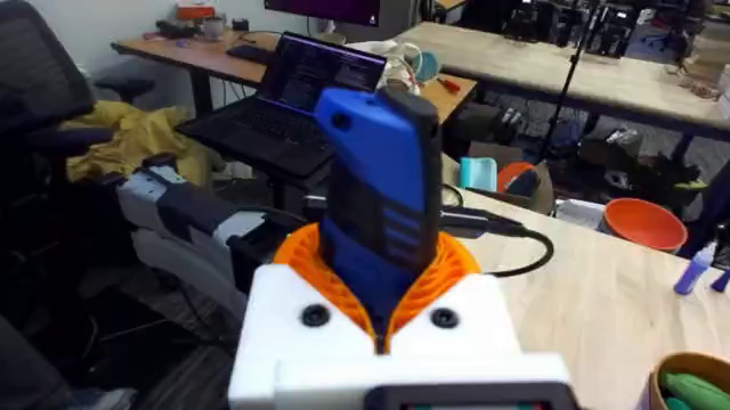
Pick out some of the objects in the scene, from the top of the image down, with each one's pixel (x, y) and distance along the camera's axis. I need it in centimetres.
black keyboard: [245, 51]; 173.8 cm
black keyboard: [276, 122]; 94.8 cm
black laptop: [276, 126]; 93.0 cm
yellow jacket: [139, 134]; 139.0 cm
cardboard box: [542, 201]; 97.2 cm
orange bucket: [639, 221]; 90.8 cm
black office chair: [59, 224]; 117.1 cm
purple glue bottle: [702, 260]; 64.7 cm

